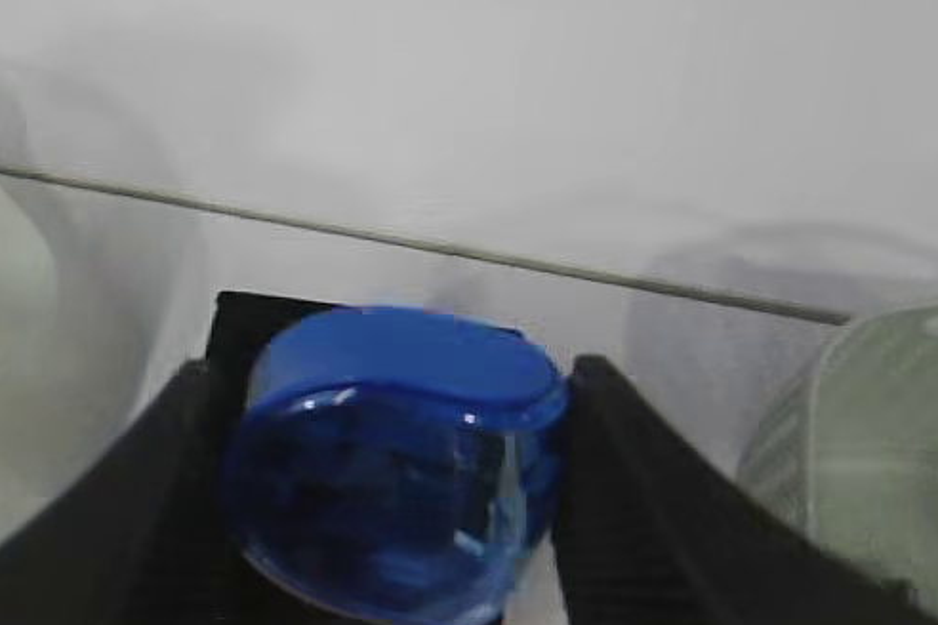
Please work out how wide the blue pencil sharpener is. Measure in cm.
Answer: 3.8
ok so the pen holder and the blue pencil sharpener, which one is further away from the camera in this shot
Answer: pen holder
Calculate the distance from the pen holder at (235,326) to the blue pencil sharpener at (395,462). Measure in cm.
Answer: 11.6
